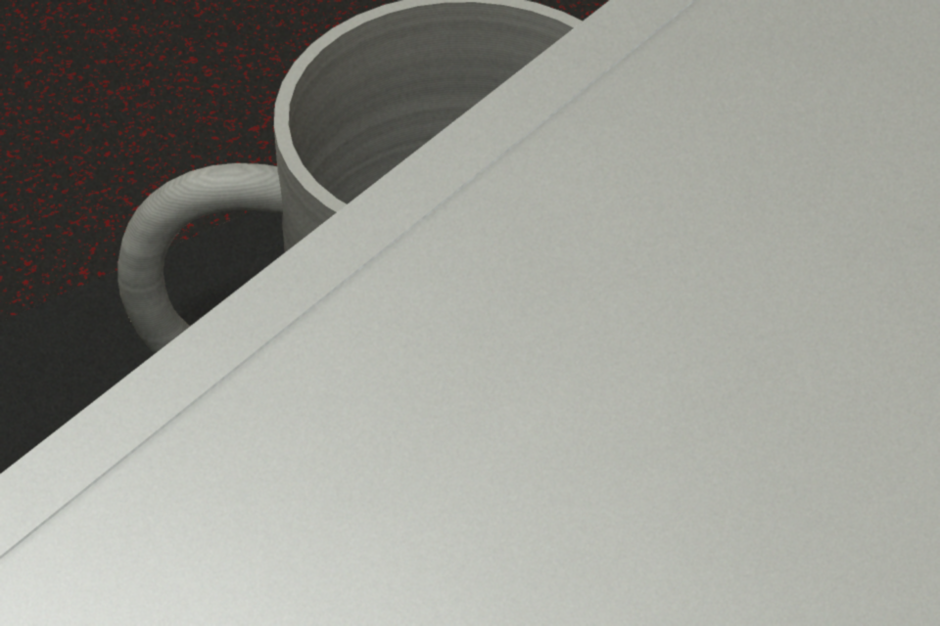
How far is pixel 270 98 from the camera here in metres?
1.56

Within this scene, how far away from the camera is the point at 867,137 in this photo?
307 millimetres

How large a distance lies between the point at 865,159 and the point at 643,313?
0.135 feet

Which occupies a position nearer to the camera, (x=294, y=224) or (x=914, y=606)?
(x=914, y=606)

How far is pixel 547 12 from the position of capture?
1.656ft

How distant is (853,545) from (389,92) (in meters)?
0.28

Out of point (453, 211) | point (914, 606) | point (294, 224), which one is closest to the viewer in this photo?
point (914, 606)

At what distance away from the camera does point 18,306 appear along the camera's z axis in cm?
142.6

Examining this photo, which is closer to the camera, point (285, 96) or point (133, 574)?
point (133, 574)

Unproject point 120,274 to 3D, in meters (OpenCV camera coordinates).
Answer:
(-0.076, -0.008, 0.502)

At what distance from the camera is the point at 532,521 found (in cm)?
26.2

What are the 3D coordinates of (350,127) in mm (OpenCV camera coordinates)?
(-27, -42, 520)

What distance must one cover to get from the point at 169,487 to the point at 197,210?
0.745ft

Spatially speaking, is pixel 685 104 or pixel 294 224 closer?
pixel 685 104

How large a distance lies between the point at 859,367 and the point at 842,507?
2.2 cm

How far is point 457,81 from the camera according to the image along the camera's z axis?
52.3 centimetres

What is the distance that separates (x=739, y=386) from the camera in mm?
276

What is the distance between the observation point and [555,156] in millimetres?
304

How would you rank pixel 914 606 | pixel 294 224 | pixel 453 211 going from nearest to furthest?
1. pixel 914 606
2. pixel 453 211
3. pixel 294 224

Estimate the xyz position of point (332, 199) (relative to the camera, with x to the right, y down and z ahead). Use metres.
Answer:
(-0.028, -0.023, 0.464)

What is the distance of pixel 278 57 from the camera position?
1590 mm

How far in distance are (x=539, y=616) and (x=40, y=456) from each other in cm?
6.1

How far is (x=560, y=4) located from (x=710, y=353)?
136.8 centimetres
